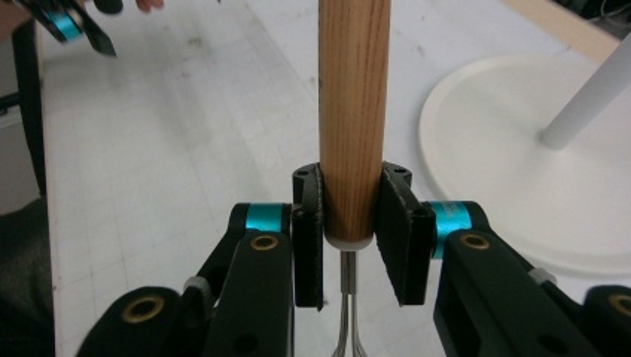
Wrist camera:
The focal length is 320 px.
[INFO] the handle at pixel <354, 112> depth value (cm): 8.0
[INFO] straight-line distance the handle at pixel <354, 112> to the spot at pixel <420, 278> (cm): 4.3
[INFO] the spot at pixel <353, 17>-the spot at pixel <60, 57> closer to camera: spot at pixel <353, 17>
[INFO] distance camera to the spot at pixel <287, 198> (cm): 25.6
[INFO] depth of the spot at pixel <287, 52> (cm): 35.1
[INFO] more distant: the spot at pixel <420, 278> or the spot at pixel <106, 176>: spot at pixel <106, 176>
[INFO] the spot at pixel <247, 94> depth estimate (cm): 32.2
